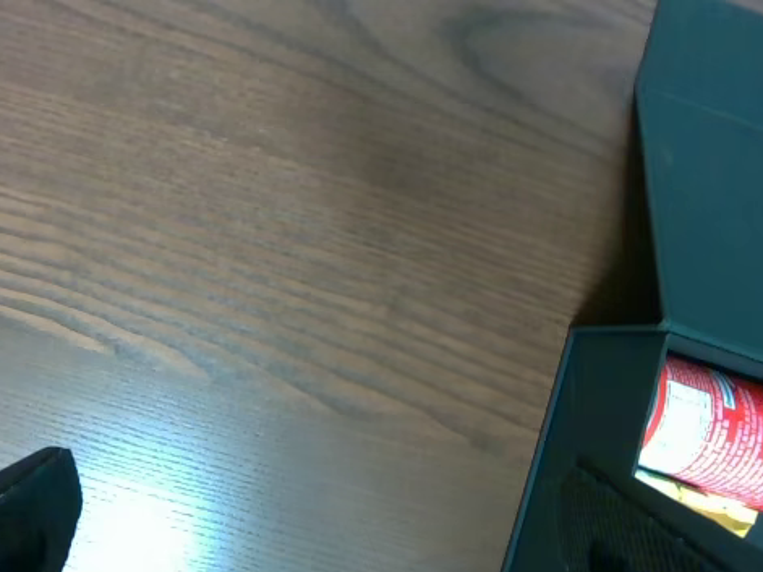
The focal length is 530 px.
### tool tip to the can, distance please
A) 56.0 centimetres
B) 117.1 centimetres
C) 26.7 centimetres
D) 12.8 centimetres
C

